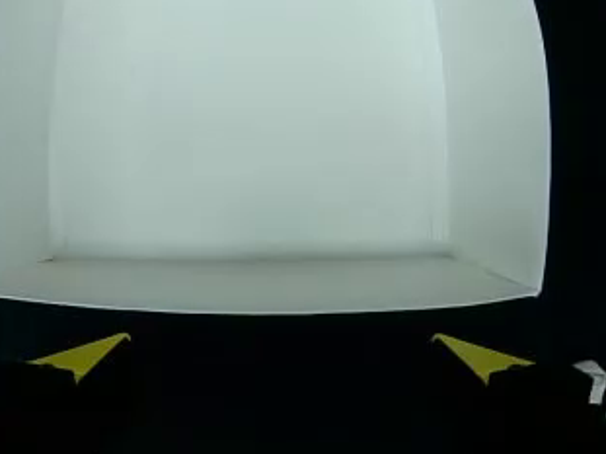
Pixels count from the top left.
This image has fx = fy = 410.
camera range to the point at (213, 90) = 0.333 m
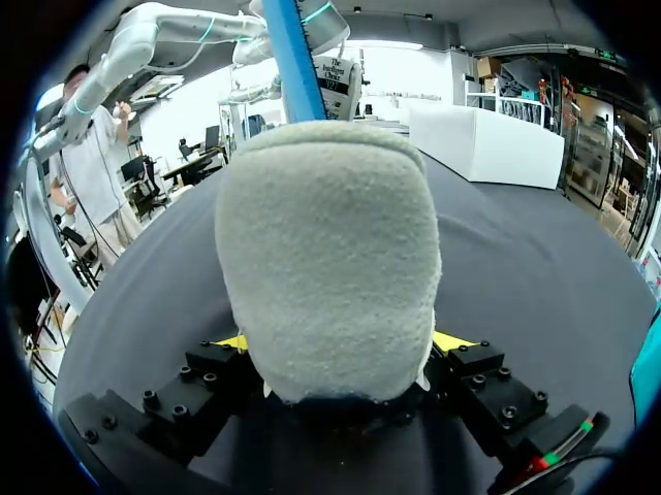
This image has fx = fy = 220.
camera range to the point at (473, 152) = 0.303 m
